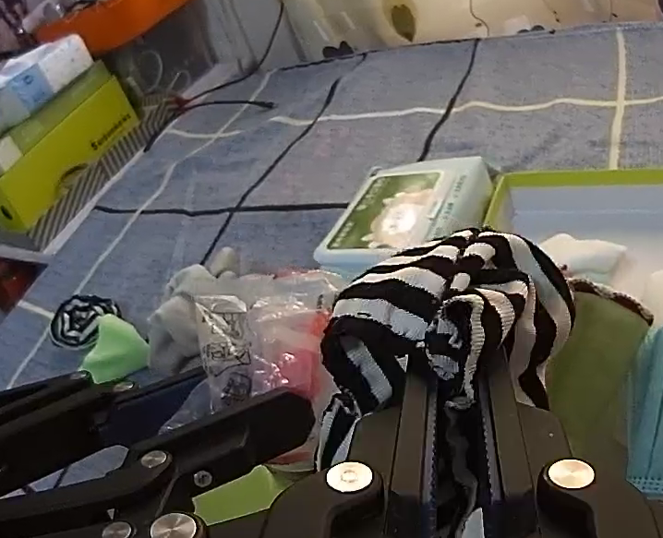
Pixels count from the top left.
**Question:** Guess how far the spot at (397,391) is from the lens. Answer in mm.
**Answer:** It's about 109 mm away.

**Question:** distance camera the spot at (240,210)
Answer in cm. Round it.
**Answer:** The depth is 53 cm.

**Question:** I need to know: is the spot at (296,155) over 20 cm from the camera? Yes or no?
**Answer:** Yes.

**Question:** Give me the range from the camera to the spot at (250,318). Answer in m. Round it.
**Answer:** Maybe 0.18 m.

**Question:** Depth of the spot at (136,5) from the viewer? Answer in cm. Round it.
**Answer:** 77 cm, roughly.

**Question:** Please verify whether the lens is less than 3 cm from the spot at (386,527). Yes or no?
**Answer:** No.

